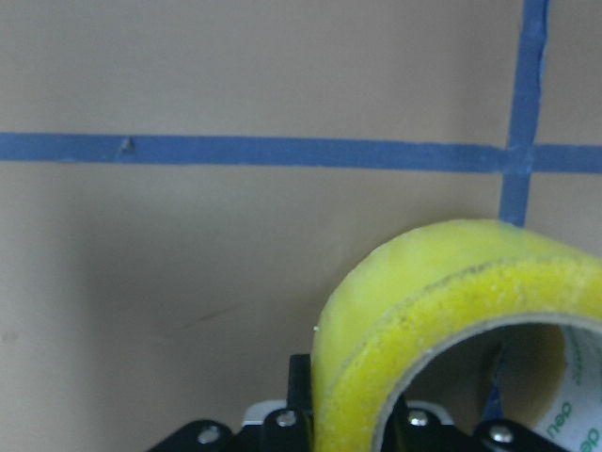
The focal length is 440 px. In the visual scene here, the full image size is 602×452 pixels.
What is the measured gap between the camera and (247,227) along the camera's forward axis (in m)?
0.168

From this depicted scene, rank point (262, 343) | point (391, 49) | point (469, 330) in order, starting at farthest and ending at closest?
1. point (262, 343)
2. point (391, 49)
3. point (469, 330)

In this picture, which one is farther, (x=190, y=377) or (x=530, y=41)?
(x=190, y=377)

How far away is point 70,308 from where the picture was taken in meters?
0.173

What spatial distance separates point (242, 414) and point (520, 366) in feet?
0.375

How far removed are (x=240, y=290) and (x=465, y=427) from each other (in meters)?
0.106

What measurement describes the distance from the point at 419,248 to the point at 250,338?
0.080m

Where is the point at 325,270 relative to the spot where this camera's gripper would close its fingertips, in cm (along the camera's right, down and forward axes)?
(-0.4, -4.1, 1.1)

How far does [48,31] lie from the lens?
15.4 cm

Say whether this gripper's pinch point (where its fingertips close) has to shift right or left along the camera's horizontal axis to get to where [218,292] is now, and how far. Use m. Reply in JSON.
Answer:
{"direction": "left", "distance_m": 0.046}

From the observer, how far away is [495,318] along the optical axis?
0.104 metres

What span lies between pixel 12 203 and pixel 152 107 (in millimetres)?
66

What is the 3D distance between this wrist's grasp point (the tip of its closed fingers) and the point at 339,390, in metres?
0.052

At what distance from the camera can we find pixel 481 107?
0.528 ft

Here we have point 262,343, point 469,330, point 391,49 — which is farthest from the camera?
point 262,343

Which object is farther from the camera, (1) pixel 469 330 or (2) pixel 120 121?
(2) pixel 120 121

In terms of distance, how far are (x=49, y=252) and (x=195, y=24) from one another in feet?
0.338

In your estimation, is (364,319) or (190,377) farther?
(190,377)

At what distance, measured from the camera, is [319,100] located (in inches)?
6.28

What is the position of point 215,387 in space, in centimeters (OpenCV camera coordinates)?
(-3.7, 6.7, 18.1)

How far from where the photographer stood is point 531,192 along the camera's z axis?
6.58 inches

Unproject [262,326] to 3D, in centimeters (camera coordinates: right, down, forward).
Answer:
(-1.7, 4.1, 17.6)

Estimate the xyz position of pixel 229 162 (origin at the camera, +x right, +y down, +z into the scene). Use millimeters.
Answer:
(-29, -24, 163)

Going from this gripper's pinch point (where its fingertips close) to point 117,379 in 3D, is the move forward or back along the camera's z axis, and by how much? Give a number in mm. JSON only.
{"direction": "forward", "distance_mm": 19}

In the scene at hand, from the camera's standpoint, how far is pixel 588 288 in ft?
0.340

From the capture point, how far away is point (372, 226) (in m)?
0.169

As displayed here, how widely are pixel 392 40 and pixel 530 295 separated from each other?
101 mm
